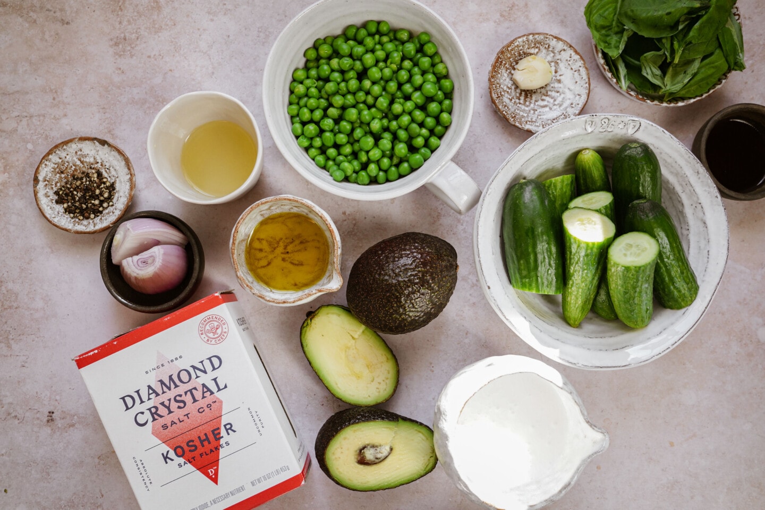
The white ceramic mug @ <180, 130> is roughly 9.2 cm across.
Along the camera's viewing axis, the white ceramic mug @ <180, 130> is 52.2 cm out.
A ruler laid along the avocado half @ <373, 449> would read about 9.6 cm.
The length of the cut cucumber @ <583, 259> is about 8.8 cm.
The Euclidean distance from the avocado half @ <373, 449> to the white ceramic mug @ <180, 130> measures 30.8 cm.
